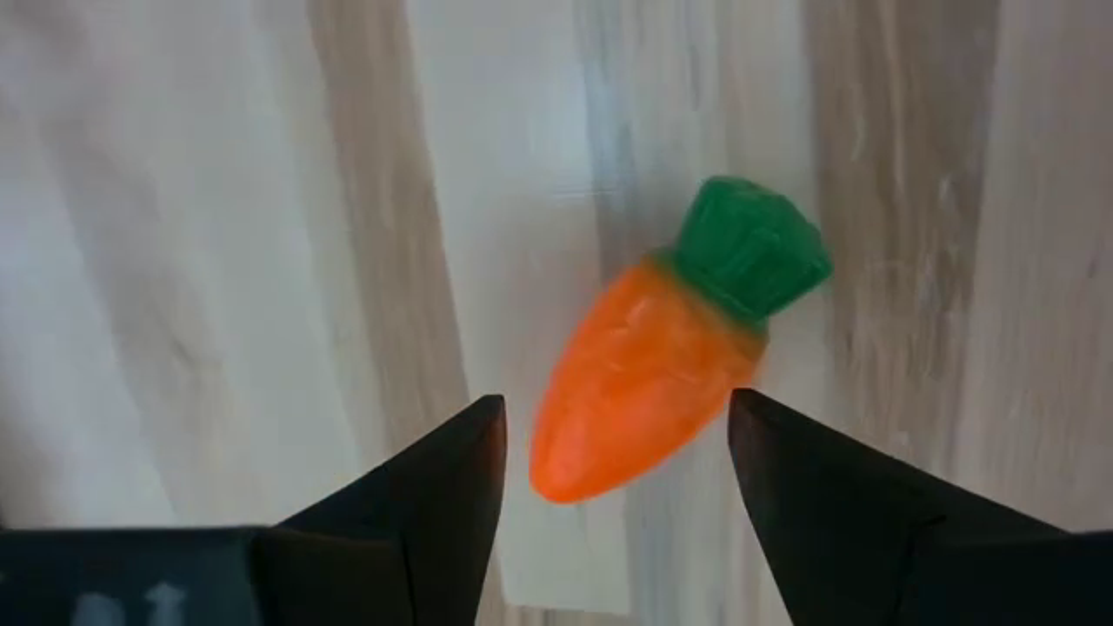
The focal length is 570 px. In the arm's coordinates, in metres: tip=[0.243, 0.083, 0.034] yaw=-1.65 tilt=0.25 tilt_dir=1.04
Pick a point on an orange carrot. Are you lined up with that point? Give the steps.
Orange carrot: at (647, 378)
Spot straight below the gripper: (622, 394)
Offset right in the image ≈ 0.005 m
Offset up in the image ≈ 0.004 m
Image right, in the arm's axes = (cos(yaw), sin(yaw)) = (cos(-1.65), sin(-1.65)) = (-0.079, -0.997)
Image up, in the arm's axes = (-sin(yaw), cos(yaw)) = (0.997, -0.079)
Move = offset right × image right + offset up × image up = 0.005 × (-0.079, -0.997) + 0.004 × (0.997, -0.079) = (0.004, -0.005) m
New position = tip + move = (0.243, 0.083) + (0.004, -0.005) = (0.247, 0.078) m
Distance to move = √(0.004² + (-0.005)²) = 0.006 m
Lined up (within 0.02 m)? 0.006 < 0.02, so yes
